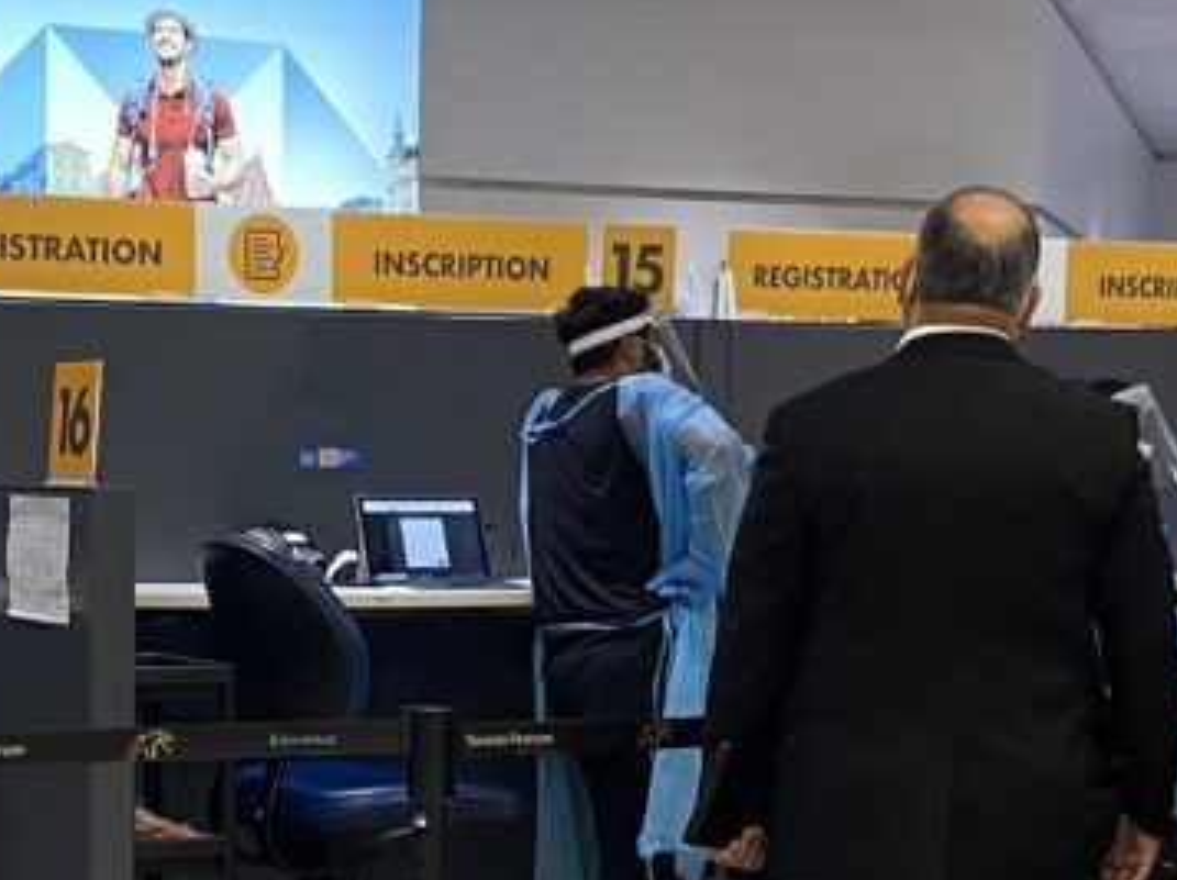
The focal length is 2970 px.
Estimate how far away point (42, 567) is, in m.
4.555
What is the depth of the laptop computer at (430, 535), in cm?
588.7
